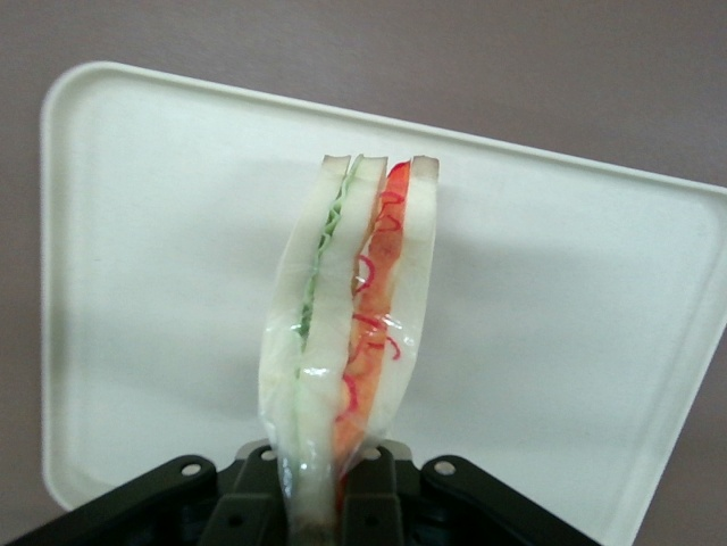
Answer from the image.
depth of the tray located at (148, 284)
[mm]
245
depth of the sandwich located at (347, 330)
[mm]
113
depth of the surface at (707, 275)
[mm]
255
